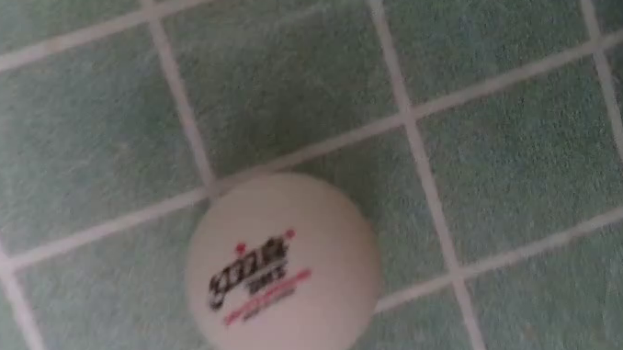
Operator: Please tell me the depth of pixel <306, 163> as seen from the camera.
Robot: 18.7 centimeters
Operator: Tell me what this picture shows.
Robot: The picture shows a white ball with black and red printing on a green, grid-patterned surface.
Operator: What's the straight distance from the printed logo at <283, 273> over to pixel <84, 175>?
Robot: 5.6 centimeters
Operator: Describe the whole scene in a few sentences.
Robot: A white ball, which looks like a table tennis ball, rests on a green surface crossed by pale grid lines. The ball has black and red printing on it, including two visible red stars. The image is slightly blurry and nothing else is on the surface in view.
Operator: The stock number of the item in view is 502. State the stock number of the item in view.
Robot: Stock number 502.
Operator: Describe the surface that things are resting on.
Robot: It is a green surface with a grid of pale lines, resembling tiles.
